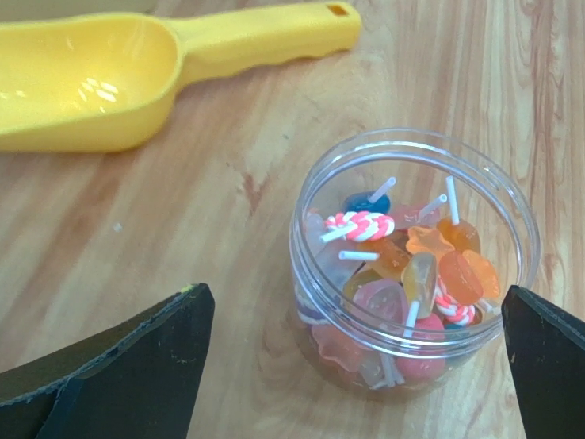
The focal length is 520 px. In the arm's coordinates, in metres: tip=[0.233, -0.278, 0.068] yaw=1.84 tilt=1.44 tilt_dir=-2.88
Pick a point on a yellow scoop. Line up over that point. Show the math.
Yellow scoop: pixel (24, 78)
Where the gripper would land: (352, 319)
Gap right in the picture ≈ -0.138 m
Gap up in the picture ≈ 0.104 m
Picture right, in the arm's axes = (cos(yaw), sin(yaw)) = (cos(1.84), sin(1.84)) = (-0.266, 0.964)
Picture up, in the arm's axes = (-sin(yaw), cos(yaw)) = (-0.964, -0.266)
Move = gap right · picture right + gap up · picture up = -0.138 · (-0.266, 0.964) + 0.104 · (-0.964, -0.266) = (-0.064, -0.161) m
Target = tip + move = (0.233, -0.278) + (-0.064, -0.161) = (0.169, -0.439) m
Length of the move = √((-0.064)² + (-0.161)²) = 0.173 m
Lined up before the move (within 0.02 m)? 0.173 ≥ 0.02, so no
